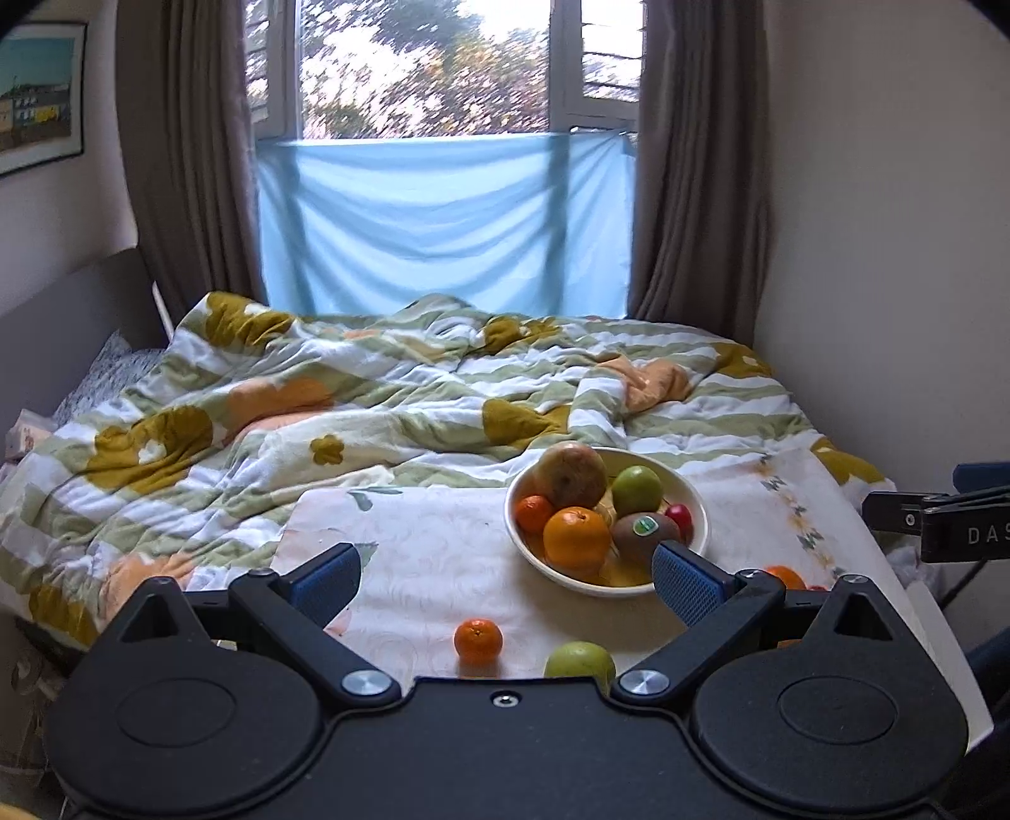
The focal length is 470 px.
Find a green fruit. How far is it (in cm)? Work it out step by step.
Location: (636, 491)
Endpoints: (612, 494), (661, 485)
Apparent size = sqrt((661 - 612)**2 + (494 - 485)**2) = 50 px
True size ~ 4.8 cm
Distance from the camera = focal length * true size / apparent size = 470 * 4.8 / 50 = 45.1 cm
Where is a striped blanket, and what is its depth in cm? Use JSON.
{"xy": [184, 477], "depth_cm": 78.5}
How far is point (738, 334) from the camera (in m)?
1.433
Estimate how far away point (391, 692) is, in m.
0.060
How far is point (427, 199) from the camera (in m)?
1.394
